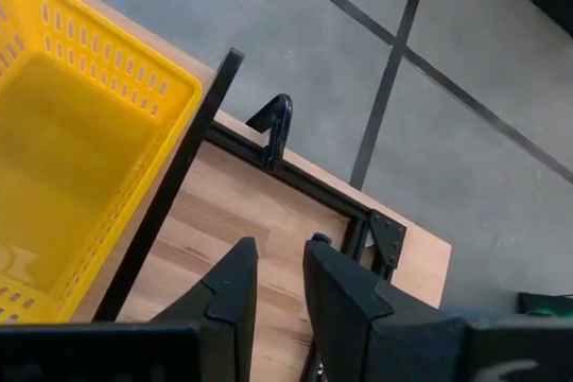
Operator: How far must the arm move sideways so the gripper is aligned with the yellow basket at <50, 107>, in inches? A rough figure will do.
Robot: left 5 in
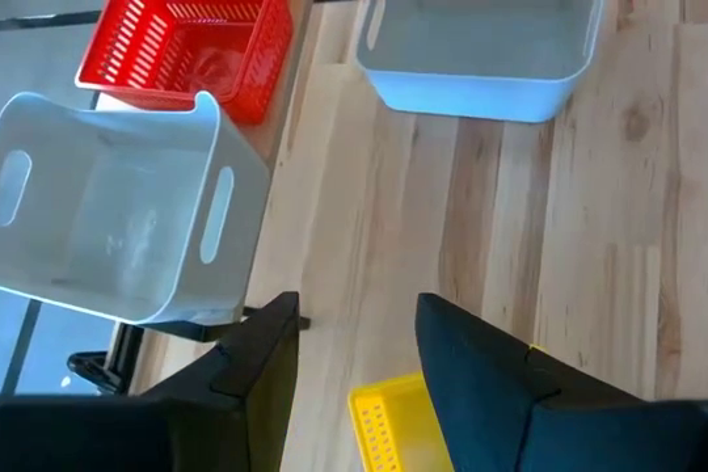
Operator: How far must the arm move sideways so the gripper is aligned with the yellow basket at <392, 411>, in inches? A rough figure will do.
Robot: right 2 in
